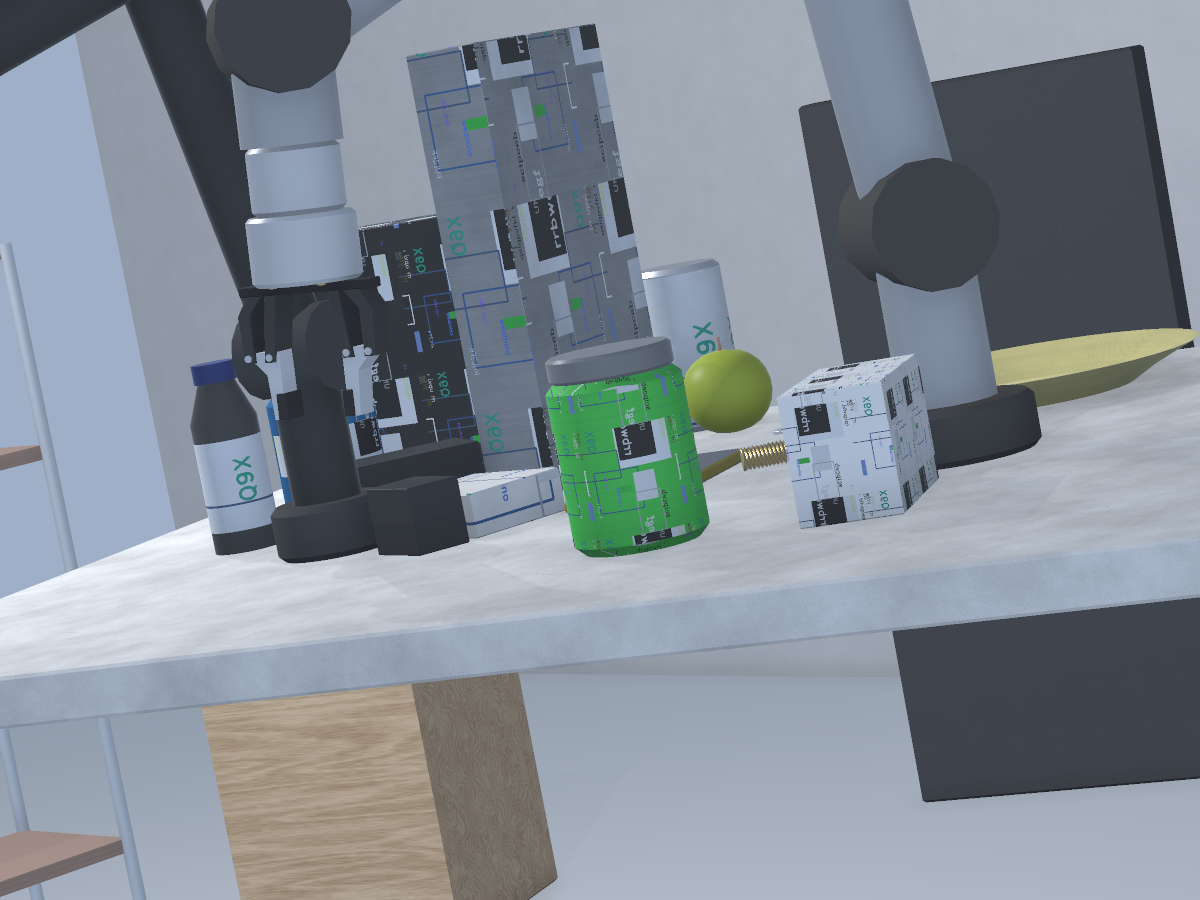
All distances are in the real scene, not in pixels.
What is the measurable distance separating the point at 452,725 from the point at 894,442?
2.799m

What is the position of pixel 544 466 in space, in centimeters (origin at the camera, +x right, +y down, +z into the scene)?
(-3.8, 1.1, 231.9)

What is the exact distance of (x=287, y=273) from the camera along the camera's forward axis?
2014 millimetres

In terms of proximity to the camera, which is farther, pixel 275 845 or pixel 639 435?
pixel 275 845

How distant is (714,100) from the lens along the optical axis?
19.567 ft

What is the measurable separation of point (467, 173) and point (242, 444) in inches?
9.34

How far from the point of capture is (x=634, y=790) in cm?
541.7

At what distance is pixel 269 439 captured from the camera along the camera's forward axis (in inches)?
280.56

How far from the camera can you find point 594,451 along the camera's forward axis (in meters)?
1.955

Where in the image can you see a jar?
(625, 448)

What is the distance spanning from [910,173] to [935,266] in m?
0.058

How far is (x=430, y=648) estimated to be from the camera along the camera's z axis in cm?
183.8

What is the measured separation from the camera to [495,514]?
2.174 meters

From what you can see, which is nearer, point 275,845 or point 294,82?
point 294,82

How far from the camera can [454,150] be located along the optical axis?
230.5 centimetres

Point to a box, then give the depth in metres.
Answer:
(858, 441), 1.921 metres

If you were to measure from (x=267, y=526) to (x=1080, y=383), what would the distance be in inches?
21.81

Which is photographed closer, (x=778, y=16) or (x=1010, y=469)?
(x=1010, y=469)

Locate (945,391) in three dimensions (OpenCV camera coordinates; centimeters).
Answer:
(21.0, -3.6, 208.8)
